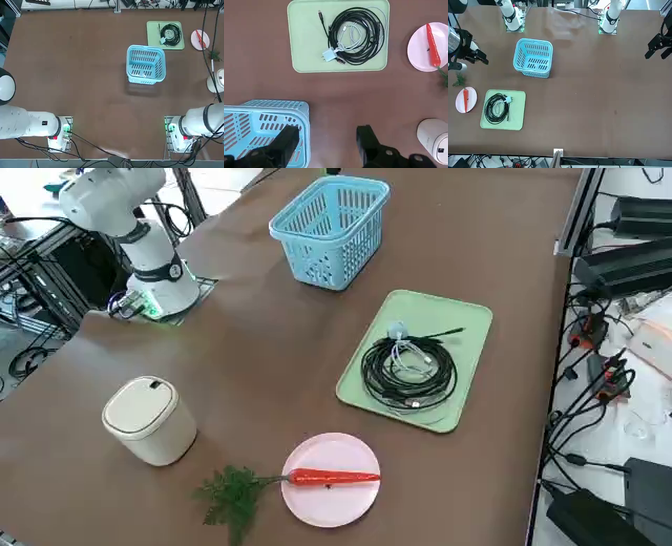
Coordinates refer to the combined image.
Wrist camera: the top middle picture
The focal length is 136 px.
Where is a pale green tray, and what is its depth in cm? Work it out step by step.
Location: (308, 41)
Endpoints: (289, 36), (388, 36)
Span in the image = 388 - 289 = 99 px
Real span ≈ 38.3 cm
Depth = focal length · real span / span in the image = 136 · 38.3 / 99 = 52.6 cm
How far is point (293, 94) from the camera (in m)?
0.579
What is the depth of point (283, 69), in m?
0.555
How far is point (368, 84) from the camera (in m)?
0.569
